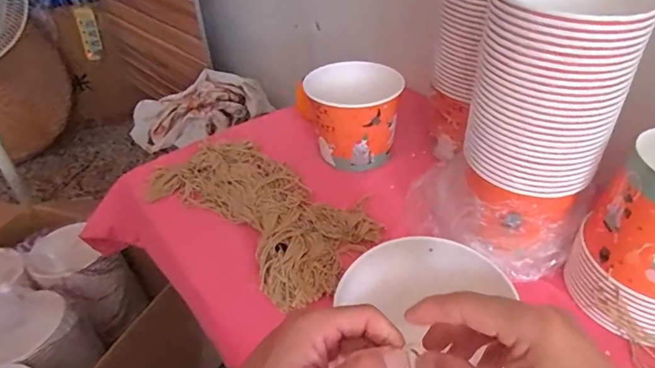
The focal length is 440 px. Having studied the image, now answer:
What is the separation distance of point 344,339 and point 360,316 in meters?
0.019

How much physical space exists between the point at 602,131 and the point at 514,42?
0.144 m

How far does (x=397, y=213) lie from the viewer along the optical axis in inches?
25.79

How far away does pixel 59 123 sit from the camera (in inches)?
94.83

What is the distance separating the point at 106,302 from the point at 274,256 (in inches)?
28.60

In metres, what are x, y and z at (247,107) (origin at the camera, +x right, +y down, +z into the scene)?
(-0.223, -0.221, 1.319)

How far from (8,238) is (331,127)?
3.253 feet

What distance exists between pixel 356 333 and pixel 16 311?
2.639 ft

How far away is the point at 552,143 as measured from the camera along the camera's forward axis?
1.594 ft

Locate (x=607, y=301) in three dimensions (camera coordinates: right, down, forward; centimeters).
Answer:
(31.7, 13.3, 46.5)

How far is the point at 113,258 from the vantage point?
3.521ft

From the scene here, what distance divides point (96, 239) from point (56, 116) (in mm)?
1856

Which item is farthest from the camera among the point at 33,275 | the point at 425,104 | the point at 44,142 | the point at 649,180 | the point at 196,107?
the point at 44,142

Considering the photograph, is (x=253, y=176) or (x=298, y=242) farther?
(x=253, y=176)

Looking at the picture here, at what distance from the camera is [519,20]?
17.78 inches

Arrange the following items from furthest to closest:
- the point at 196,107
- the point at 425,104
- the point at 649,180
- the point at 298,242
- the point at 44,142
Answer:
1. the point at 44,142
2. the point at 196,107
3. the point at 425,104
4. the point at 298,242
5. the point at 649,180

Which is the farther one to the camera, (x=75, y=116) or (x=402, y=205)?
(x=75, y=116)

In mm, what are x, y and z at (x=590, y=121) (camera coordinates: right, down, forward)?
(296, -70, 465)

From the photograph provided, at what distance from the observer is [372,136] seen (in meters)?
0.715

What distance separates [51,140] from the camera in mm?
2387

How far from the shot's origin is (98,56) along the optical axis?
2298 mm

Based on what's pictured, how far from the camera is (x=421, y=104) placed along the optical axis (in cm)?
77.3

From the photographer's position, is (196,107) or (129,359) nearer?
(129,359)
